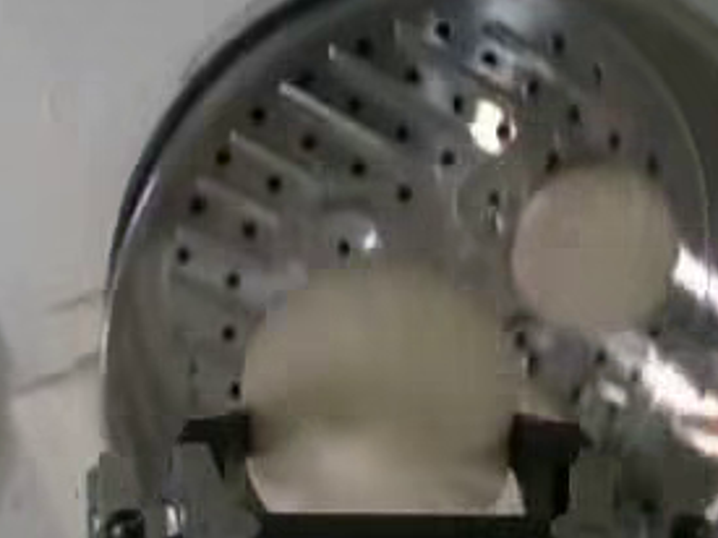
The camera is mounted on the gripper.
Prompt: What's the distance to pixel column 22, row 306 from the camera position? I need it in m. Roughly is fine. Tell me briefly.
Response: The range from the camera to pixel column 22, row 306 is 0.50 meters.

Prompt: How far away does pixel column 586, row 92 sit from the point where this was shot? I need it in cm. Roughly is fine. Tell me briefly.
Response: Seen from the camera, pixel column 586, row 92 lies at a depth of 39 centimeters.

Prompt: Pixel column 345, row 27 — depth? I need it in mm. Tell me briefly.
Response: Pixel column 345, row 27 appears at a camera distance of 347 millimeters.

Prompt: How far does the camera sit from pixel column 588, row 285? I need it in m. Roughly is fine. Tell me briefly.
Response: Pixel column 588, row 285 lies at roughly 0.39 meters from the camera.

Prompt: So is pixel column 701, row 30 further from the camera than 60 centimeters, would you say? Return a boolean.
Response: false

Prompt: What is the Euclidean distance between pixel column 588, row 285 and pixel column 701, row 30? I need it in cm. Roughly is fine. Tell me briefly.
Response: Straight-line distance, pixel column 588, row 285 to pixel column 701, row 30: 12 centimeters.

